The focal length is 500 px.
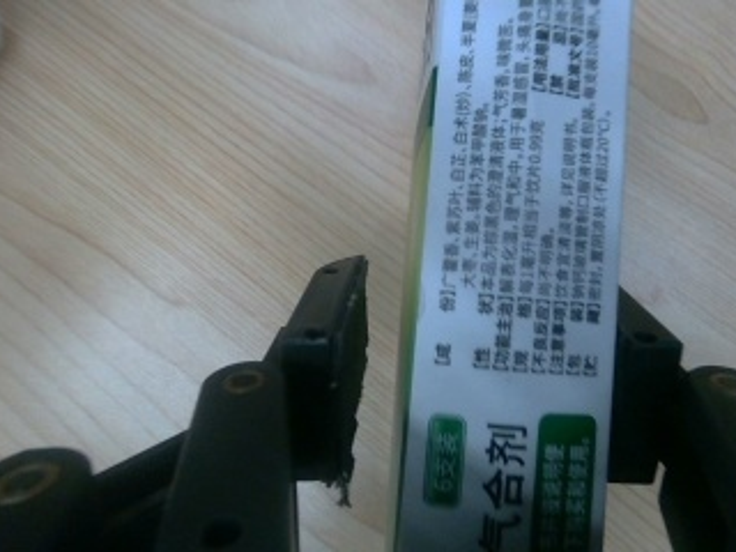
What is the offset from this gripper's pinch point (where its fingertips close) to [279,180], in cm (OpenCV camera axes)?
(-4.5, -3.7, 5.0)

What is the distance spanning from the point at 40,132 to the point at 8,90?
0.02 m

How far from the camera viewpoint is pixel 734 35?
15.7 centimetres

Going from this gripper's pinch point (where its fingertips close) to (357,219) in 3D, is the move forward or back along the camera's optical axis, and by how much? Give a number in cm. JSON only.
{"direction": "forward", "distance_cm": 4.8}

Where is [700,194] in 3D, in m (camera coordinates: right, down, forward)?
(0.109, -0.027, 0.154)

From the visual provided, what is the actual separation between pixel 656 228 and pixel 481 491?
0.12 metres

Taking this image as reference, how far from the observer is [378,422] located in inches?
6.10

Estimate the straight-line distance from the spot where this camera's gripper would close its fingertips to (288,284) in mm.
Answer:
64

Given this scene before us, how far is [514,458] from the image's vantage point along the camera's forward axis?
0.229 feet

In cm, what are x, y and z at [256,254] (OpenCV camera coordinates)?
(-3.5, -0.7, 16.0)

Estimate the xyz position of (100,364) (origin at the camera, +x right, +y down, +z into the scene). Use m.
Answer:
(-0.082, 0.027, 0.160)

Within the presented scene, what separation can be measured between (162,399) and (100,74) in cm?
10.5

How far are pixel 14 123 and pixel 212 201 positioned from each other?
0.222 feet

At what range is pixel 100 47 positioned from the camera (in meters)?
0.17

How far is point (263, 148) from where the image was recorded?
0.16 metres

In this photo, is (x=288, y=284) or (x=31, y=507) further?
(x=288, y=284)

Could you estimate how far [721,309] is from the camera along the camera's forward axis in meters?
0.15

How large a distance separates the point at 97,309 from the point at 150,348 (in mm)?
21

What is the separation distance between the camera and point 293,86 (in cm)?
16.3

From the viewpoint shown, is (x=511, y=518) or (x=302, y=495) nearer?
(x=511, y=518)

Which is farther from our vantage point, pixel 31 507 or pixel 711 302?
pixel 711 302

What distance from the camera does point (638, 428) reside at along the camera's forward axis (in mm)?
72

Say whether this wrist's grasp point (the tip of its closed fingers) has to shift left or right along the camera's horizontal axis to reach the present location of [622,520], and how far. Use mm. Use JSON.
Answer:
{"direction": "right", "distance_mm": 61}

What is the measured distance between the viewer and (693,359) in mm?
151

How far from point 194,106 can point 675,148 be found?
6.17 inches
